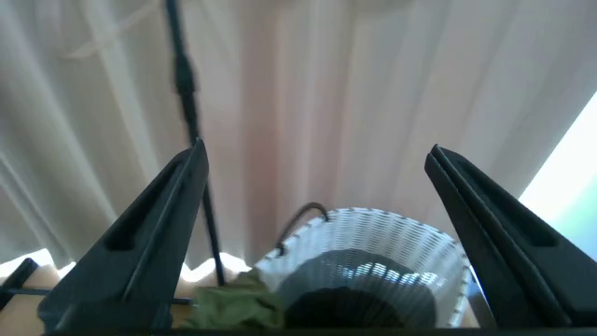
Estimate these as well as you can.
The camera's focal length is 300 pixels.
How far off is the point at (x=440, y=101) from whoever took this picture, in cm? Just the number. 75
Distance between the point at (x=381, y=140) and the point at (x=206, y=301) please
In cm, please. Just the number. 57
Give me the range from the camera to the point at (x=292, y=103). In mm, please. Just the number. 699
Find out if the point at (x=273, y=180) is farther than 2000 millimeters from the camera No
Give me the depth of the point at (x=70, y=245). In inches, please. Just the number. 35
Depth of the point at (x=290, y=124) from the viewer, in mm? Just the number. 736
